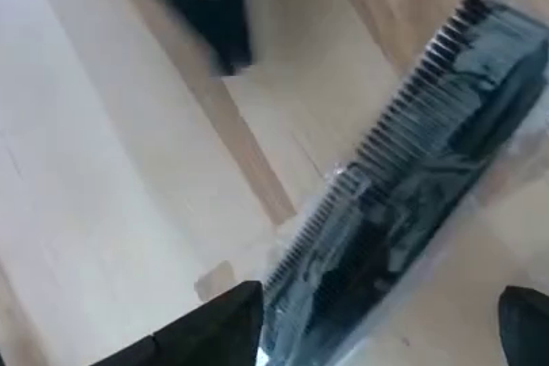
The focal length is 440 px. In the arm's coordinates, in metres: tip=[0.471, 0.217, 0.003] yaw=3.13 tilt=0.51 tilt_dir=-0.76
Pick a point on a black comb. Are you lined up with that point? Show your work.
Black comb: at (461, 106)
Going straight down, the gripper lands at: (392, 292)
Gap right in the picture ≈ 0.017 m
Gap up in the picture ≈ 0.048 m
Picture right, in the arm's axes = (cos(yaw), sin(yaw)) = (cos(3.13), sin(3.13)) = (-1.000, 0.012)
Picture up, in the arm's axes = (-sin(yaw), cos(yaw)) = (-0.012, -1.000)
Move = gap right × picture right + gap up × picture up = 0.017 × (-1.000, 0.012) + 0.048 × (-0.012, -1.000) = (-0.018, -0.048) m
Target = tip + move = (0.471, 0.217) + (-0.018, -0.048) = (0.453, 0.169) m
Distance to move = √((-0.018)² + (-0.048)²) = 0.051 m
Lined up (within 0.02 m)? 0.051 ≥ 0.02, so no
